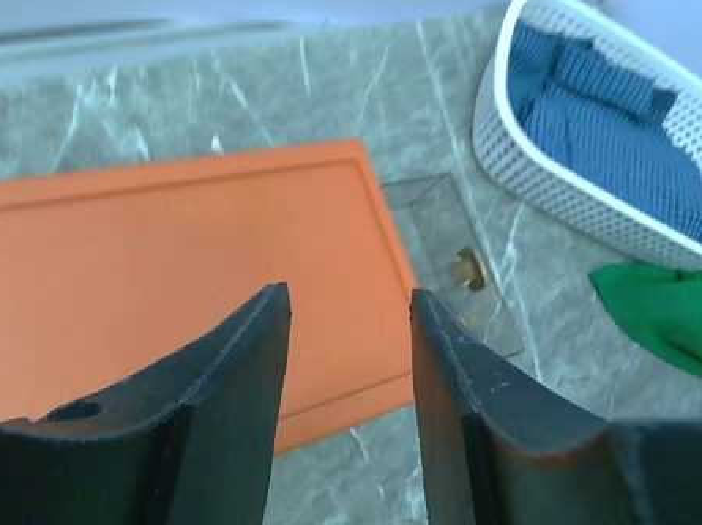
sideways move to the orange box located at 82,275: Left 133 mm
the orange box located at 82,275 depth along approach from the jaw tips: 86 mm
